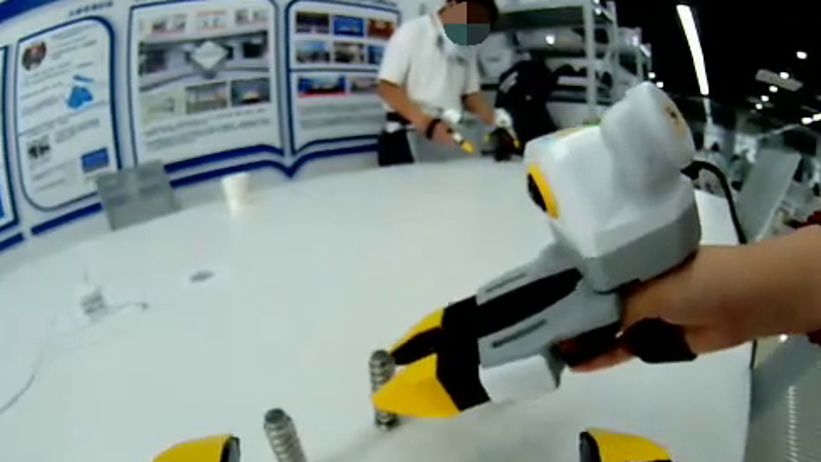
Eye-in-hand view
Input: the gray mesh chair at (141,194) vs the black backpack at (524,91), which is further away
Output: the black backpack
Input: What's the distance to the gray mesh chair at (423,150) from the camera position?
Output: around 149.7 centimeters
